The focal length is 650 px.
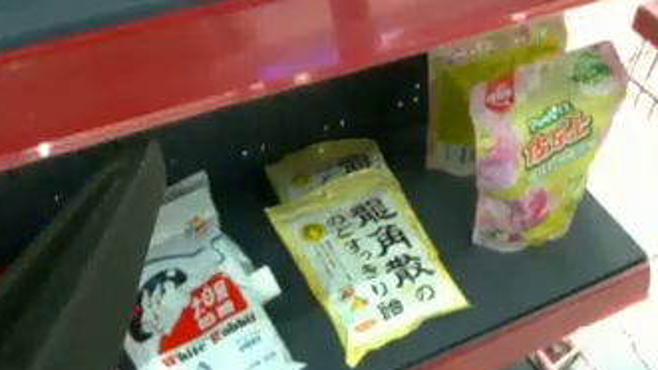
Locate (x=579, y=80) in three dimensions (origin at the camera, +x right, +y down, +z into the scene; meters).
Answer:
(0.233, -0.097, 0.599)

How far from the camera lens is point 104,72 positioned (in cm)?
25.4

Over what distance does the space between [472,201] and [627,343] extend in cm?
62.5

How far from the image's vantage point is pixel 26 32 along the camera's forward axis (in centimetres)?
24.4

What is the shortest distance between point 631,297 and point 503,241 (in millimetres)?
153

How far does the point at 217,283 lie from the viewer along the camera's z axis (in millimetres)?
603

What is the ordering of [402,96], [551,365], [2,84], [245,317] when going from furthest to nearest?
[551,365], [402,96], [245,317], [2,84]

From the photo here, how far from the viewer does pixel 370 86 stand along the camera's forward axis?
2.429ft

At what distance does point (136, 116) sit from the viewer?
0.262 metres

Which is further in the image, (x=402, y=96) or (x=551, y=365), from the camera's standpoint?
(x=551, y=365)

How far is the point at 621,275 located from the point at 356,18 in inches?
19.93

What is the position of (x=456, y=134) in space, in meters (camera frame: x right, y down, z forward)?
(0.136, -0.053, 0.700)

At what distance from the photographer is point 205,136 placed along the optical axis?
2.281ft

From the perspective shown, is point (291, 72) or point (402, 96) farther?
point (402, 96)

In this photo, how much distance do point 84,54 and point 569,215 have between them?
54.8 centimetres

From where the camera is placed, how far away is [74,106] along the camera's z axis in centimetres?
25.4

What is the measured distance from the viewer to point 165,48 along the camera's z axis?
25.8 centimetres

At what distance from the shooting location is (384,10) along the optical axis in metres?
0.282

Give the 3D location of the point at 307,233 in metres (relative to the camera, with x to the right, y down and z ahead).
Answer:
(-0.023, 0.050, 0.659)

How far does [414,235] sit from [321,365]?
16.1cm

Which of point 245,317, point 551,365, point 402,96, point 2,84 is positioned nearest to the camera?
point 2,84

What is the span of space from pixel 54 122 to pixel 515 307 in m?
0.497

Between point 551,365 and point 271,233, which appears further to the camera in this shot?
point 551,365
